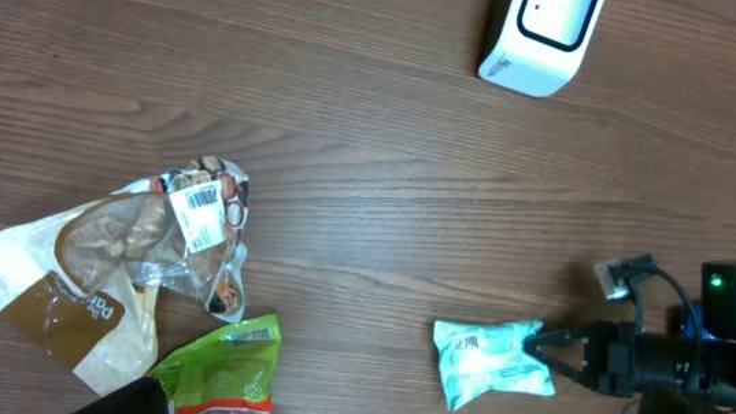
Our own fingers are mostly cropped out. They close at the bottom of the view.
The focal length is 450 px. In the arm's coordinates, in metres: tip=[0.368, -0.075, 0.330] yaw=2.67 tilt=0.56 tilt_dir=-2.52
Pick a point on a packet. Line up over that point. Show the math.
Packet: pixel (215, 374)
Spot straight below the gripper: (293, 293)
Gap right in the image ≈ -0.064 m
Gap up in the image ≈ -0.065 m
Image right, in the arm's axes = (cos(yaw), sin(yaw)) = (cos(2.67), sin(2.67)) = (-0.891, 0.454)
Image up, in the arm's axes = (-sin(yaw), cos(yaw)) = (-0.454, -0.891)
Move = gap right × image right + gap up × image up = -0.064 × (-0.891, 0.454) + (-0.065) × (-0.454, -0.891) = (0.087, 0.029) m
Goal = tip + move = (0.368, -0.075) + (0.087, 0.029) = (0.455, -0.046) m
Distance to move = √(0.087² + 0.029²) = 0.092 m
Already lined up (within 0.02 m)? 0.092 ≥ 0.02, so no
